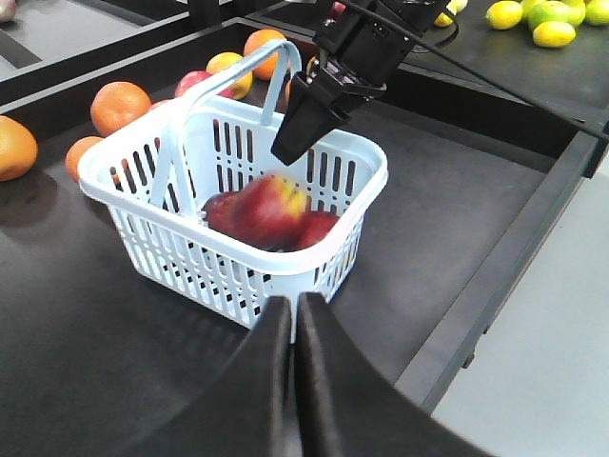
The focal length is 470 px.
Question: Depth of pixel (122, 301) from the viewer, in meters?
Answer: 0.518 m

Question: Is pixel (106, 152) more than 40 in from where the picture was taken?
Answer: nope

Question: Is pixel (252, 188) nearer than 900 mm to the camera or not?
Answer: yep

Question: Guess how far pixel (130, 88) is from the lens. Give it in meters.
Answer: 0.732 m

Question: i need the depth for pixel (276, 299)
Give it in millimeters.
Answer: 108 mm

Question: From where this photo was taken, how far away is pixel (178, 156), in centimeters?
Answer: 35.3 cm

